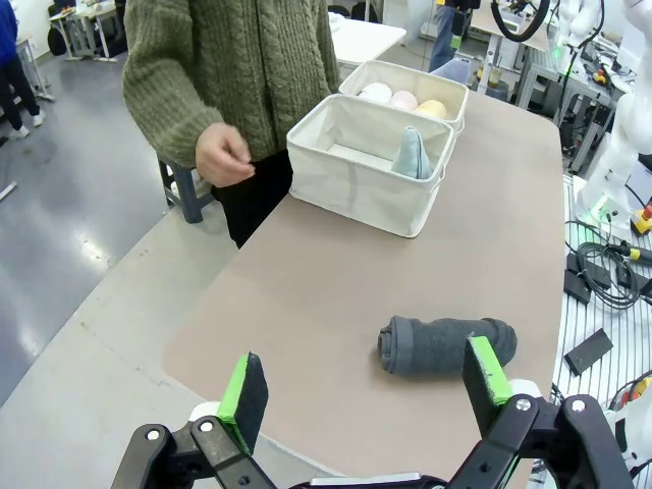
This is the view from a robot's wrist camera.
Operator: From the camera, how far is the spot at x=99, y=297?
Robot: I'd estimate 157.2 centimeters.
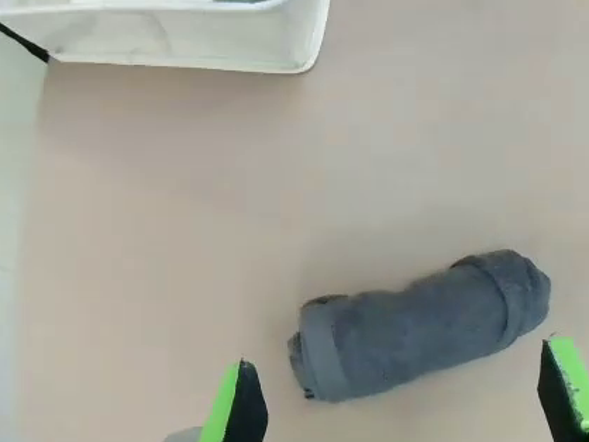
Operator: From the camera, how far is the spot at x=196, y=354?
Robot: I'd estimate 45.4 centimeters.
